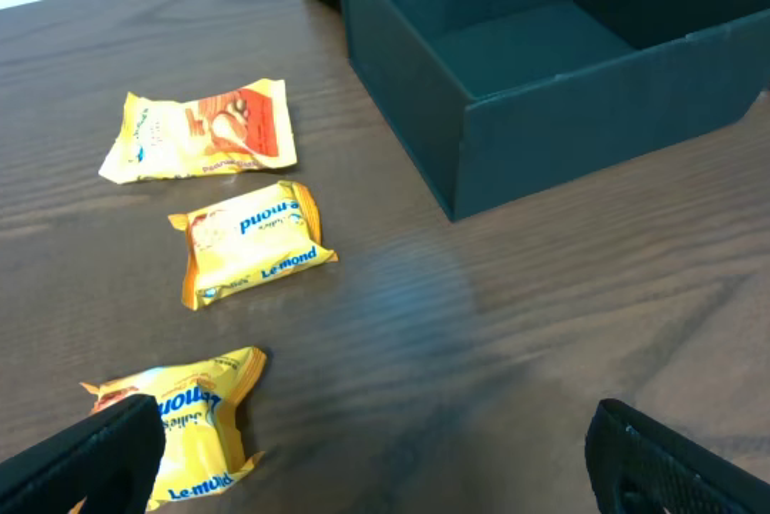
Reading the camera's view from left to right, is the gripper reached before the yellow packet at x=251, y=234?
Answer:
no
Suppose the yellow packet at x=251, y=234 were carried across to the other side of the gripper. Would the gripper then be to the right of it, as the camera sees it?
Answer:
no
